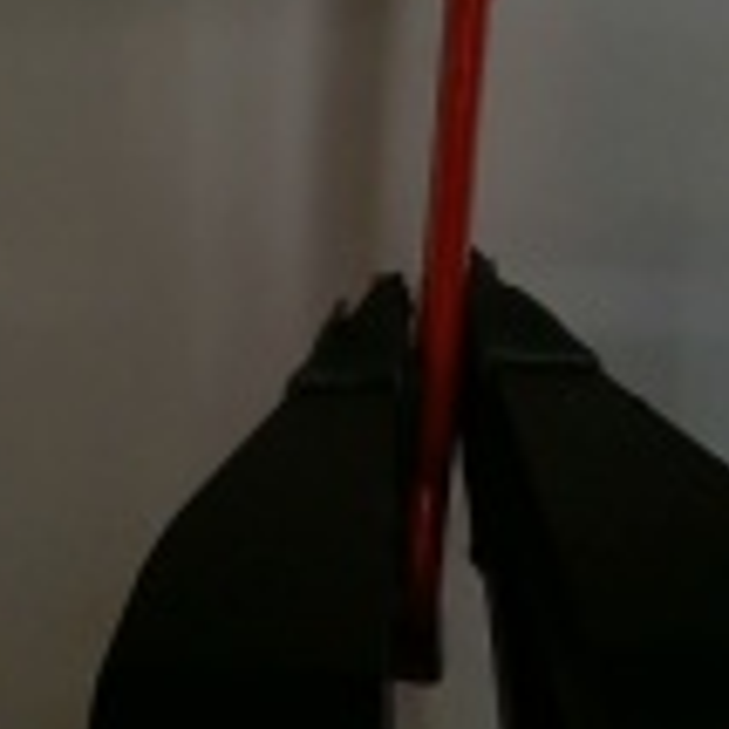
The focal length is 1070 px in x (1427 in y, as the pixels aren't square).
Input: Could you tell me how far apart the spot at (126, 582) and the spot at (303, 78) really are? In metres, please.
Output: Approx. 0.069m.
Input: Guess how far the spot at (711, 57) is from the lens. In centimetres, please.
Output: Approx. 15.4cm.
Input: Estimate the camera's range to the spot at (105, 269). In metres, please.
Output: Approx. 0.167m.
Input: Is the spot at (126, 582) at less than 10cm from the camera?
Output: No.
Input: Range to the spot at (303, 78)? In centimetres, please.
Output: Approx. 15.8cm.
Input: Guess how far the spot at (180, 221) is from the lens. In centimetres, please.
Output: Approx. 16.4cm.
